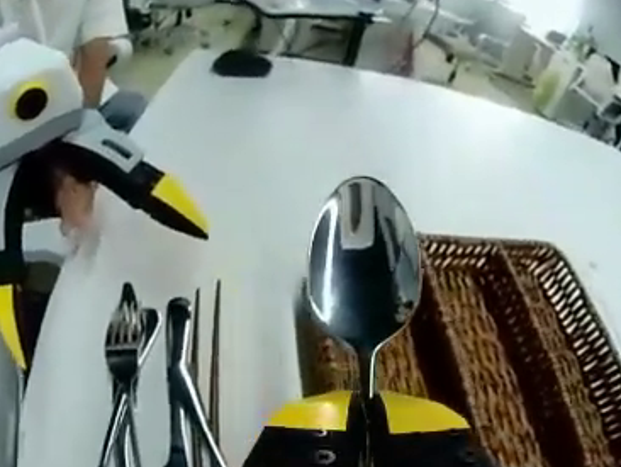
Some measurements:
Question: Which has the lower depth value, pixel x=402, y=150 or pixel x=514, y=389?
Answer: Pixel x=514, y=389

Question: How far back from the lens is pixel x=467, y=148, in mm? Roughly is fine. Write numbers in words.
Answer: Five hundred sixteen millimetres

Question: Work out how far pixel x=97, y=77 is from the camera's viewpoint. (in mm) Roughly is fine. Write numbers in words.
Answer: Six hundred seventy-eight millimetres

Question: Depth of pixel x=404, y=2 from the viewer, in mm? Roughly is fine. Write numbers in words.
Answer: One thousand eight hundred five millimetres

